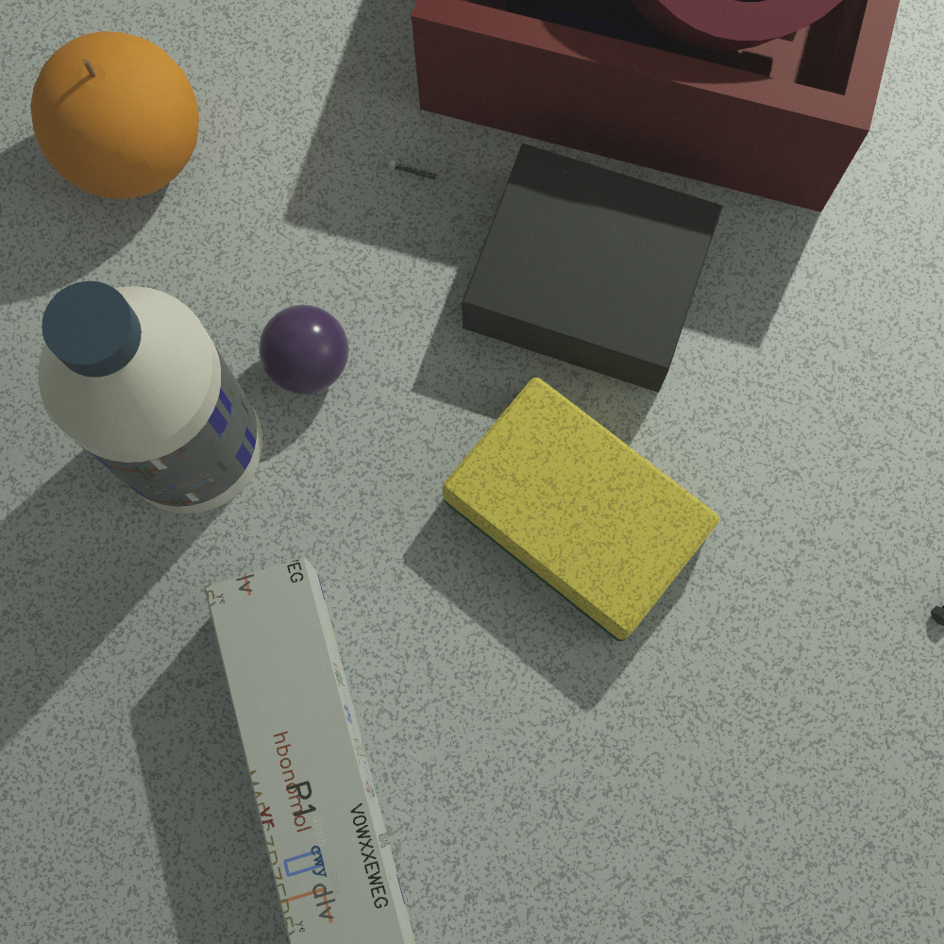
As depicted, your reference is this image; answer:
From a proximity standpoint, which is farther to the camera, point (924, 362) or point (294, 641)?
point (924, 362)

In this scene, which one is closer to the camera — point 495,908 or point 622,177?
point 495,908

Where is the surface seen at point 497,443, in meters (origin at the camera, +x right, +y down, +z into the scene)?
(0.011, -0.012, 0.528)

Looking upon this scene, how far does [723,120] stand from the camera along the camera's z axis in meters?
0.532

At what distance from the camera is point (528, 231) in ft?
1.789

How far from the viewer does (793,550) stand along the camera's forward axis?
0.541 m

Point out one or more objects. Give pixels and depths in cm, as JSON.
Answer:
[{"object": "bolt", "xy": [412, 170], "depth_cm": 58.5}, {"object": "sponge", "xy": [579, 508], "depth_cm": 52.0}]

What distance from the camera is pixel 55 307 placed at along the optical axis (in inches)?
16.18

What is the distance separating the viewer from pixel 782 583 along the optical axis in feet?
1.764

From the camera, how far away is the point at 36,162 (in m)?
0.592

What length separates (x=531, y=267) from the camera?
0.541m

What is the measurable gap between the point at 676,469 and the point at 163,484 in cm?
22.5

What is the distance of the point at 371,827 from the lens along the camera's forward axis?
475 millimetres

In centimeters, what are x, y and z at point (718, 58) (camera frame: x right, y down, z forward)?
(12.1, -20.3, 59.9)

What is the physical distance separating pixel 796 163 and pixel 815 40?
0.309ft

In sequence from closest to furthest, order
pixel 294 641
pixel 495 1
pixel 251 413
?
pixel 294 641 < pixel 251 413 < pixel 495 1

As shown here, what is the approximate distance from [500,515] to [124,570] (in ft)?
0.559

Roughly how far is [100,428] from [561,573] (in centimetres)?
19.6
